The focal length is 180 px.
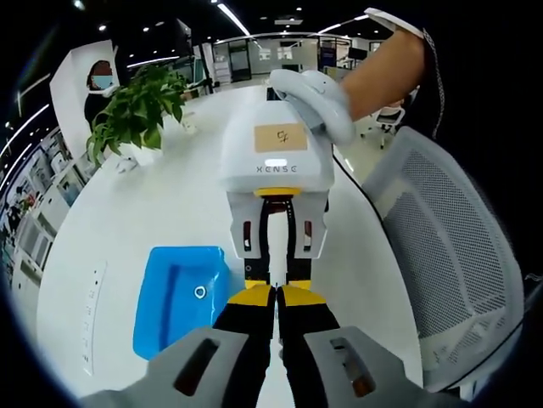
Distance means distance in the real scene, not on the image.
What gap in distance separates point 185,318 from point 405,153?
44.9 cm

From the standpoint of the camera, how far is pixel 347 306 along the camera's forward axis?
19.6cm

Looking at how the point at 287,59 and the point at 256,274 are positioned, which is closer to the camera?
the point at 256,274

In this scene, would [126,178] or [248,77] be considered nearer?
[126,178]

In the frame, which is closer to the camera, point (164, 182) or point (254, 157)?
point (254, 157)

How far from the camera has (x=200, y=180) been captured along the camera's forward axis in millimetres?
410

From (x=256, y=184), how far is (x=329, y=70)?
546.5 centimetres

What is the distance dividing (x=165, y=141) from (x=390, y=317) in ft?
2.959

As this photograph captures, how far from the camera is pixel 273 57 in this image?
13.437 feet

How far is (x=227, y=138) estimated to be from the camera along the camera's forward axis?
8.8 cm

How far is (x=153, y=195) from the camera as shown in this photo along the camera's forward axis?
0.390 m

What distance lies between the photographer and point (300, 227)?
15.1cm

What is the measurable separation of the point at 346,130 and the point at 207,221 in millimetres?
295

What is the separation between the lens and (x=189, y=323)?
188 millimetres

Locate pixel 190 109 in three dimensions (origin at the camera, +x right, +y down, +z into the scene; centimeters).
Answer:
(-59.2, -66.8, 102.5)

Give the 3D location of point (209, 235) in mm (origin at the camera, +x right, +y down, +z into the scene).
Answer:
(-114, 52, 297)

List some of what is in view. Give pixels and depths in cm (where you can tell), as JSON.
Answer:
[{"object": "container", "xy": [182, 293], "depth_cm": 22.0}, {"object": "mesh chair", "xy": [441, 256]}]

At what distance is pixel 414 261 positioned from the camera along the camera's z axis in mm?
226
